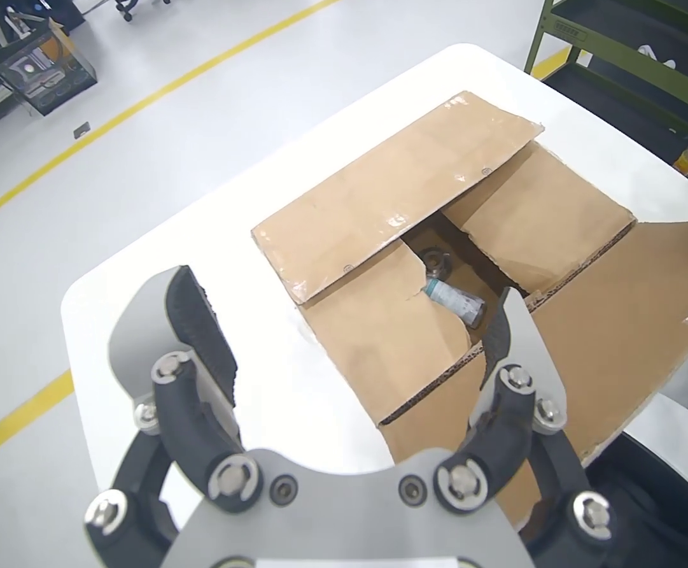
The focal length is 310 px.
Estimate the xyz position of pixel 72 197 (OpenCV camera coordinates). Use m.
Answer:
(-1.480, -0.468, 1.600)

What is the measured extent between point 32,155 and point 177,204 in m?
1.374

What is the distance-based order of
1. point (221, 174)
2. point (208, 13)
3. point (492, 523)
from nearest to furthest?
1. point (492, 523)
2. point (221, 174)
3. point (208, 13)

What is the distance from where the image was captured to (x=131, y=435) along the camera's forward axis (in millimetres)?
438

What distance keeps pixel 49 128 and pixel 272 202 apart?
2.500 metres

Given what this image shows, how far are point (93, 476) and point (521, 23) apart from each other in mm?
2907

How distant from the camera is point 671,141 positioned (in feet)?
3.190

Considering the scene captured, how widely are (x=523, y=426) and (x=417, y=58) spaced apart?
200.4 cm

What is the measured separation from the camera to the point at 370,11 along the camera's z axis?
184.6 cm

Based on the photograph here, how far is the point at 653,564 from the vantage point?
1.449ft

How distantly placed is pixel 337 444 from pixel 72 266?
1660 mm

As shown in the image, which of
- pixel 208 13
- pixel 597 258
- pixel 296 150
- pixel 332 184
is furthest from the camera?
pixel 208 13

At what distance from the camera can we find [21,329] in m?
1.320

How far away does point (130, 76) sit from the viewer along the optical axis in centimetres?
200.3

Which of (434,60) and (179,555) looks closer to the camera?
(179,555)

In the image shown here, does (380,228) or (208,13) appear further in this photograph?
(208,13)

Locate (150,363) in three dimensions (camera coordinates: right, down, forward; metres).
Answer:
(-0.053, 0.022, 0.083)

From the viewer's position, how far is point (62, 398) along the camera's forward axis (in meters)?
1.151

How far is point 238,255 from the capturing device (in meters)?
0.521

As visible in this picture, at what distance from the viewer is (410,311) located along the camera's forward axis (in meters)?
0.271

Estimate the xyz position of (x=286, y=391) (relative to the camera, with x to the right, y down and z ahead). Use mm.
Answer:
(-79, 149, 424)

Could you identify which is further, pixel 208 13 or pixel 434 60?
pixel 208 13

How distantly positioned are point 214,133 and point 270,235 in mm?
1616
